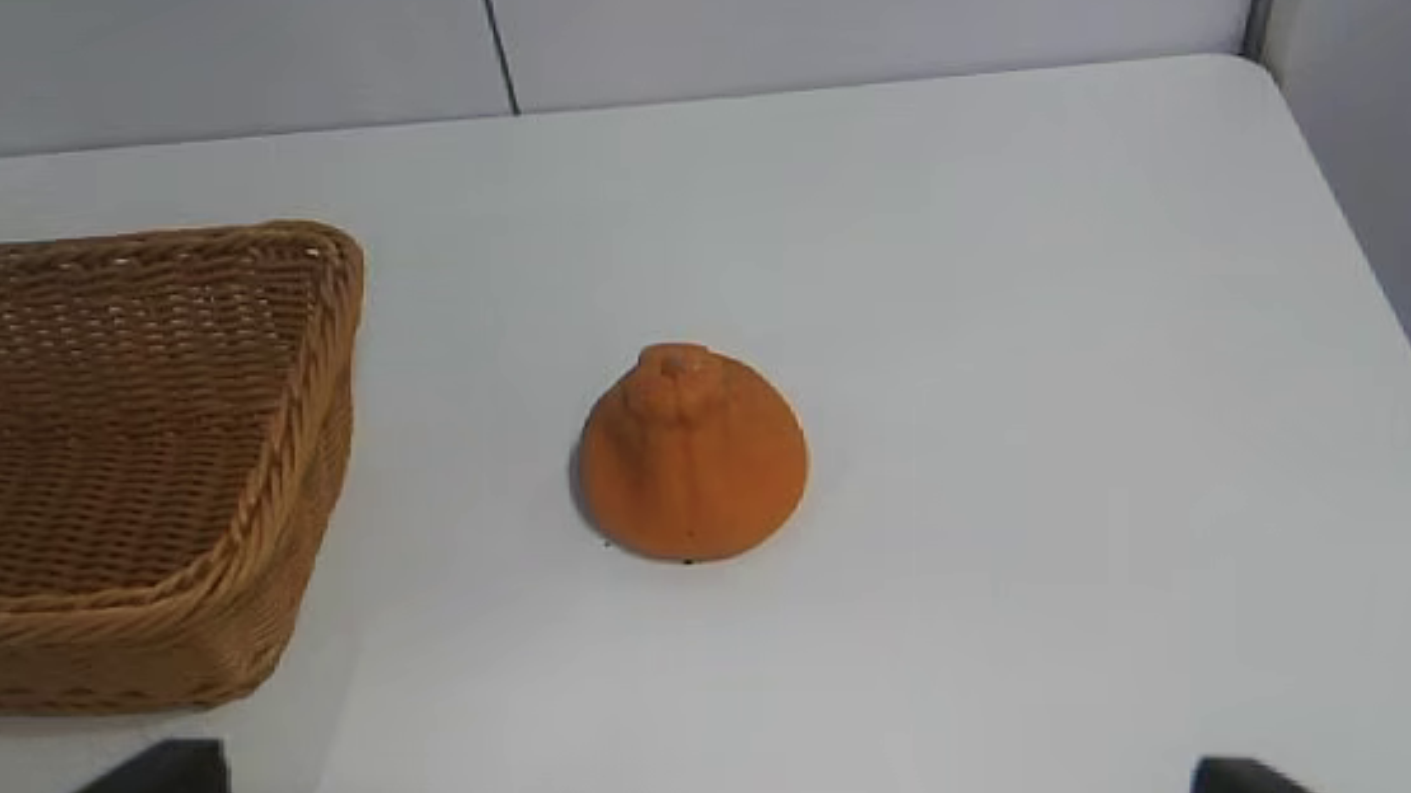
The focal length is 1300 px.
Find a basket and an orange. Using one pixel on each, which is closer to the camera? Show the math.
Basket: at (120, 453), depth ≈ 57.8 cm
Orange: at (695, 453), depth ≈ 49.8 cm
Comparison: 49.8 < 57.8
Closer: orange
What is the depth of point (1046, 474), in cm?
53.6
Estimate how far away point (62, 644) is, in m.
0.420
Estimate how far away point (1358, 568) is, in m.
0.488
